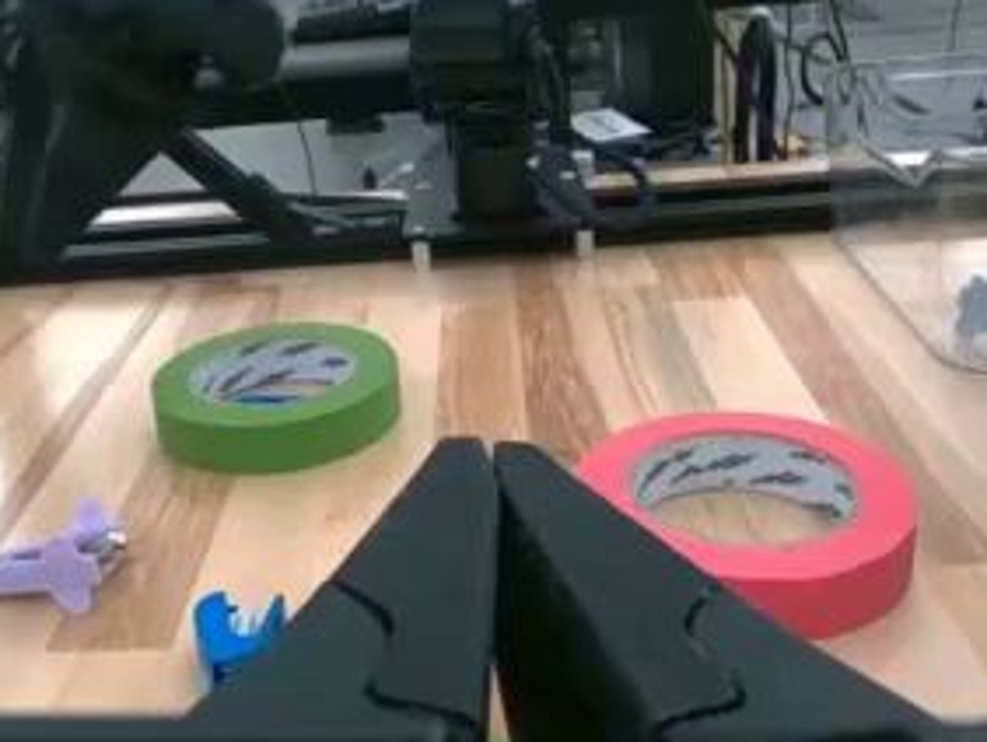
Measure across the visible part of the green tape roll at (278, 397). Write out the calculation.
Real span ≈ 11.3 cm
Edge pixels: (154, 416), (397, 381)
Apparent span = √((397 - 154)² + (416 - 381)²) = 246 px
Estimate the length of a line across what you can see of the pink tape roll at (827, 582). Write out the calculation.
Real span ≈ 11.4 cm
Edge pixels: (661, 420), (906, 589)
Apparent span = √((906 - 661)² + (589 - 420)²) = 298 px
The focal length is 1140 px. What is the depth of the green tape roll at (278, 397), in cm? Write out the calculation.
Depth = focal length · real span / apparent span = 1140 · 11.3 / 246 = 52.4 cm
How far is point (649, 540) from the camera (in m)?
0.08
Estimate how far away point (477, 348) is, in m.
0.61
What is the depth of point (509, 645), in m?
0.09
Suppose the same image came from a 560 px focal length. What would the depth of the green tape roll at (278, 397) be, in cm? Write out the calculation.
Depth = focal length · real span / apparent span = 560 · 11.3 / 246 = 25.7 cm
